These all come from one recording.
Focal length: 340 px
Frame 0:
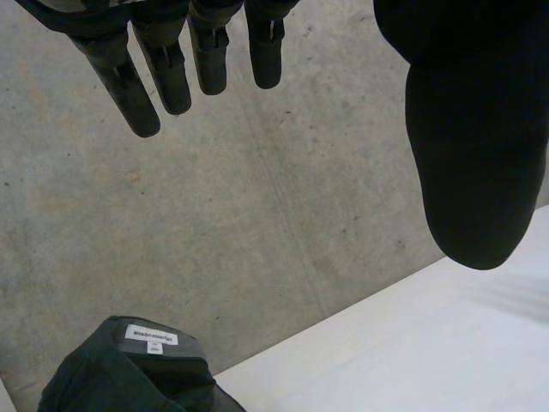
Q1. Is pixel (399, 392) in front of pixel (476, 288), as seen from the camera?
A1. yes

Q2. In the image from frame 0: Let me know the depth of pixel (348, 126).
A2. about 72.0 cm

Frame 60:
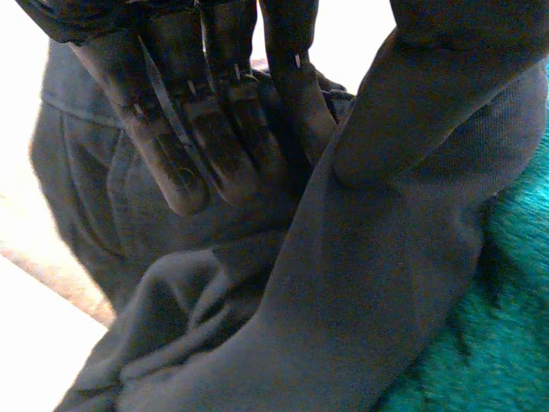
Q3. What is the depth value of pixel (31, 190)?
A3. about 40.1 cm

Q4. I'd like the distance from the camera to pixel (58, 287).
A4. about 41.1 cm

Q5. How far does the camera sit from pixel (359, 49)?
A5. about 46.1 cm

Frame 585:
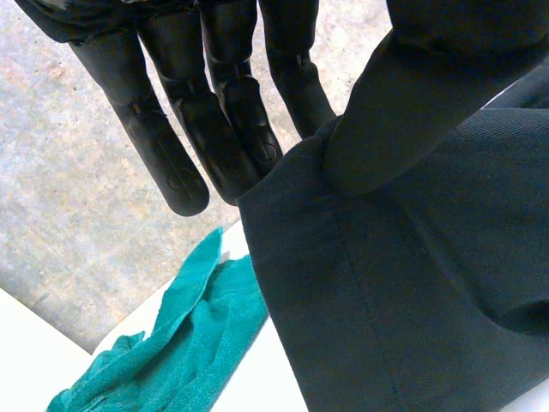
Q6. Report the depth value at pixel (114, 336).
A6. about 63.6 cm

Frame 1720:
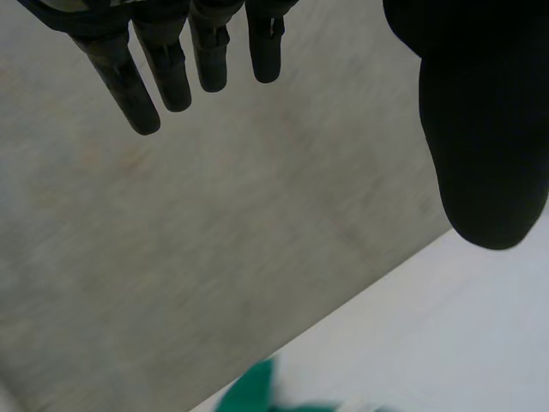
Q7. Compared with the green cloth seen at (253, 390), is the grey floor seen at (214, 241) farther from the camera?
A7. yes

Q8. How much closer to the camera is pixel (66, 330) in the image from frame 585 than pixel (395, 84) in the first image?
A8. 10.8 cm

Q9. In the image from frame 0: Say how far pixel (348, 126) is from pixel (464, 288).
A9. about 38.7 cm

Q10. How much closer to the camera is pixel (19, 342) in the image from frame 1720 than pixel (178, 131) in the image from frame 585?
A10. 14.9 cm

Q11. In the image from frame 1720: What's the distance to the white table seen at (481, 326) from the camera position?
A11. about 40.5 cm

